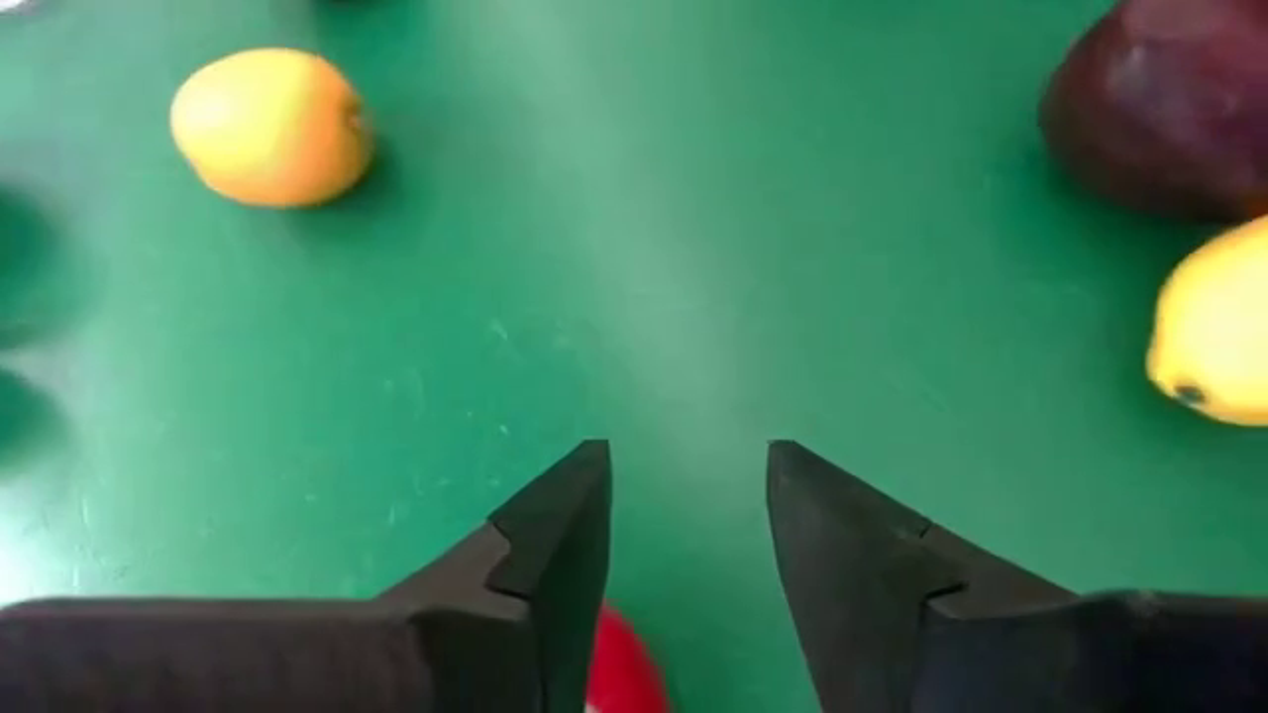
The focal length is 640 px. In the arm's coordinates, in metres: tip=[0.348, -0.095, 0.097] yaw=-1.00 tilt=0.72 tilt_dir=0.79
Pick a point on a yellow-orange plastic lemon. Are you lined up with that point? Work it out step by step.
Yellow-orange plastic lemon: at (270, 135)
Where the gripper would land if lowered vertically: (733, 529)
Gap right in the image ≈ -0.153 m
Gap up in the image ≈ 0.135 m
Image right, in the arm's axes = (cos(yaw), sin(yaw)) = (cos(-1.00), sin(-1.00)) = (0.540, -0.841)
Image up, in the arm's axes = (-sin(yaw), cos(yaw)) = (0.841, 0.540)
Move = gap right · image right + gap up · image up = -0.153 · (0.540, -0.841) + 0.135 · (0.841, 0.540) = (0.031, 0.202) m
Target = tip + move = (0.348, -0.095) + (0.031, 0.202) = (0.379, 0.107) m
Length of the move = √(0.031² + 0.202²) = 0.204 m
Lined up (within 0.02 m)? 0.204 ≥ 0.02, so no
